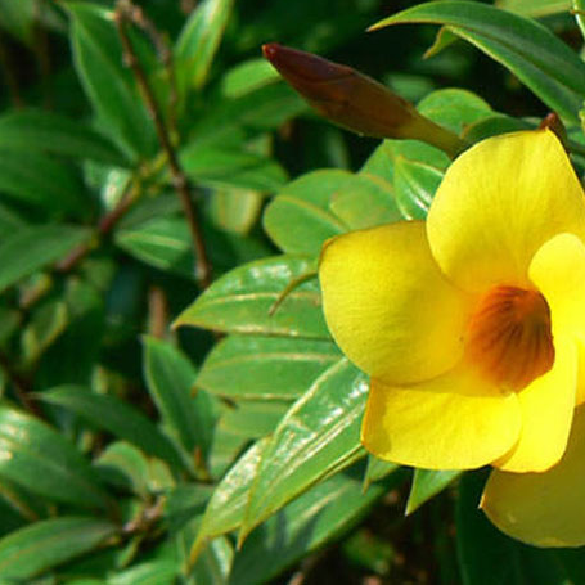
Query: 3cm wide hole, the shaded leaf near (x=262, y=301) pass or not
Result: Yes
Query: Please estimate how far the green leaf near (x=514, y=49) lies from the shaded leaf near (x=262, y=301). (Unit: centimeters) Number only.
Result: 8.0
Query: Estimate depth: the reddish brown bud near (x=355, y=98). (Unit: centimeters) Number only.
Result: 30.6
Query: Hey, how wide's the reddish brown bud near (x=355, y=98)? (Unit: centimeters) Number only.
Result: 0.9
